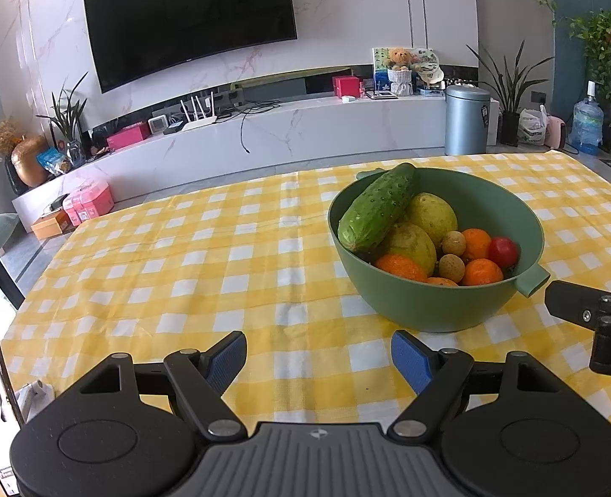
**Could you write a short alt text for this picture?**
A green bowl of fruit and vegetables sits on a yellow and white checked tablecloth, with a black gripper in front.

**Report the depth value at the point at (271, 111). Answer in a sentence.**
The depth is 156.9 centimetres.

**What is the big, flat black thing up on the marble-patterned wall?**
A television

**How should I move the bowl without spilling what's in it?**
Hold it by both sides, keep it level and move it slowly so the round pieces don't roll out.

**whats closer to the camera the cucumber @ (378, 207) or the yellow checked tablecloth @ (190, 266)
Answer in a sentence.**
Pretty sure it's the cucumber.

